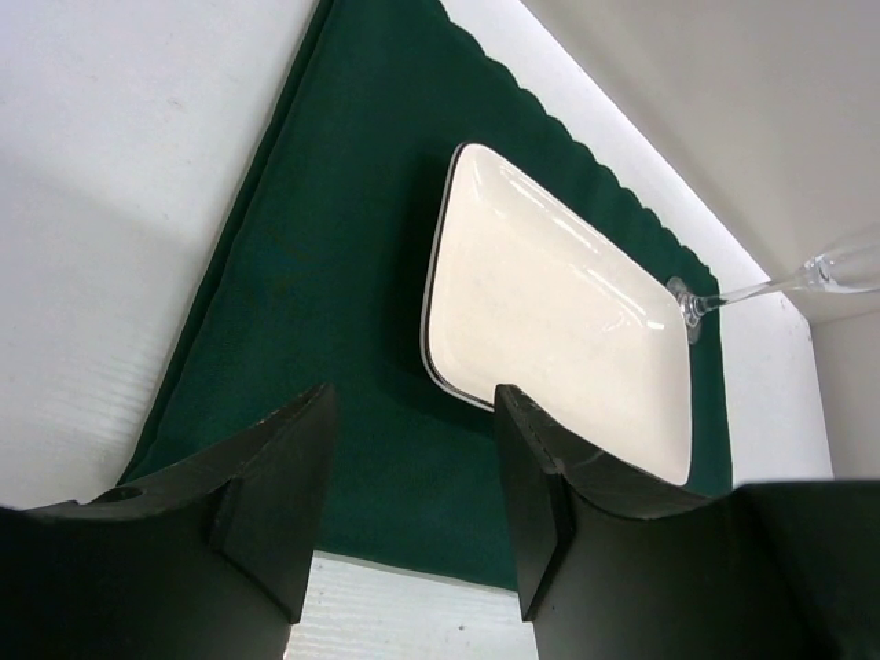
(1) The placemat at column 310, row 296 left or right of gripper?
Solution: left
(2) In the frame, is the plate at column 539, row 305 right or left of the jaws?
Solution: right
